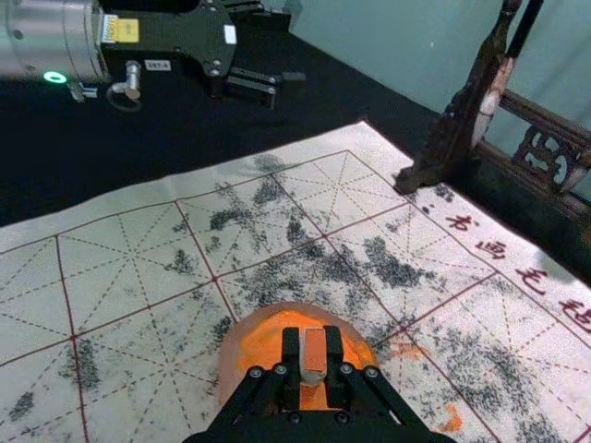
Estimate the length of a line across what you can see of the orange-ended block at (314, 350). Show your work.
Real size ≈ 1.6 cm
Endpoints: (314, 329), (314, 370)
Size in pixels = 370 - 329 = 41 px
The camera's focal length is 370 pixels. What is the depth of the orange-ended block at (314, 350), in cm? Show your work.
Depth = focal length · real size / size in pixels = 370 · 1.6 / 41 = 14.4 cm
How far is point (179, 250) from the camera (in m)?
0.290
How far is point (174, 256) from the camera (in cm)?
28.6
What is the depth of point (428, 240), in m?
0.310
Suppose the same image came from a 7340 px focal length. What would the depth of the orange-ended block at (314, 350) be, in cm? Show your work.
Depth = focal length · real size / size in pixels = 7340 · 1.6 / 41 = 286.4 cm
